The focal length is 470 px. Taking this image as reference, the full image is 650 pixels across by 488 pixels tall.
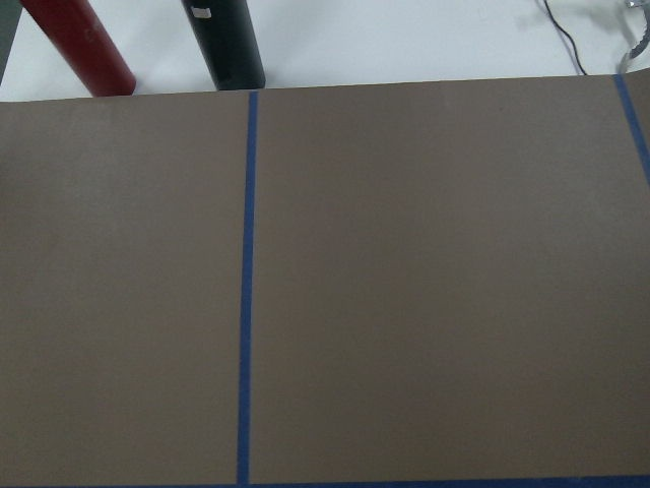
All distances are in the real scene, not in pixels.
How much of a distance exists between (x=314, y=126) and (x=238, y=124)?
8.1cm

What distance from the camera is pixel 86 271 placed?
44.7cm

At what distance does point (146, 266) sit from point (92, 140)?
16.1 centimetres

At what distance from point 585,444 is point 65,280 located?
0.476 meters

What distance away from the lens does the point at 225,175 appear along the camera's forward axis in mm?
480

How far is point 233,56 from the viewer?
0.547 metres

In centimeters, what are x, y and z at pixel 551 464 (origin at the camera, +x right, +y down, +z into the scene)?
(18.0, 17.2, 37.4)

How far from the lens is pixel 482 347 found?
0.409 meters

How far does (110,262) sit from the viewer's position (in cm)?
45.0

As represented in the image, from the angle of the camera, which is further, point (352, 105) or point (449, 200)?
point (352, 105)

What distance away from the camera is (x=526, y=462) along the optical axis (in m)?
0.375

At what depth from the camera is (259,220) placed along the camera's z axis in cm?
46.1

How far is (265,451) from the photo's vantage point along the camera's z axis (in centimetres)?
38.5

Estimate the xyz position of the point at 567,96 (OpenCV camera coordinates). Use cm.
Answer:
(25.7, -16.0, 50.1)

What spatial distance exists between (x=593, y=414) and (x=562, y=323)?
0.076 m

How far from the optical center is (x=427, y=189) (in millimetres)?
466

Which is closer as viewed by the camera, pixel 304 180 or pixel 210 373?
pixel 210 373

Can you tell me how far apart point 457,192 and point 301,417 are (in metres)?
0.256

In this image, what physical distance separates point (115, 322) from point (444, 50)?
538 millimetres

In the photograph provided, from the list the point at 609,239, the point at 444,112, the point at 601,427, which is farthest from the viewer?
the point at 444,112

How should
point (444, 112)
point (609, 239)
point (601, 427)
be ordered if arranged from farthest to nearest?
point (444, 112), point (609, 239), point (601, 427)

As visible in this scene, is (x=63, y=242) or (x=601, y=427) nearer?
(x=601, y=427)

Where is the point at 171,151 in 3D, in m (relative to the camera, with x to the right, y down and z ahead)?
(-0.161, -0.099, 0.492)
